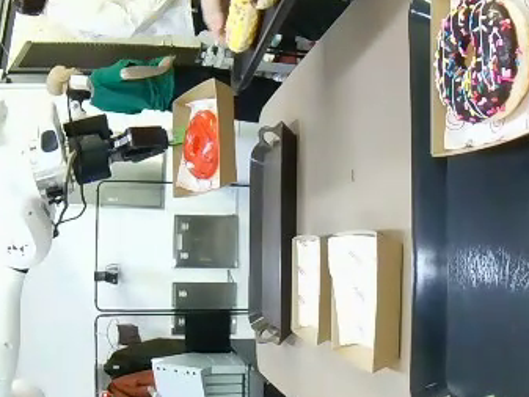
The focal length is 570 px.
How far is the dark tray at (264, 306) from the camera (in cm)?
110.3
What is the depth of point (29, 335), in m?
3.897
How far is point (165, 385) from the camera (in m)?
2.219
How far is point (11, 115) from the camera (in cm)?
391.3
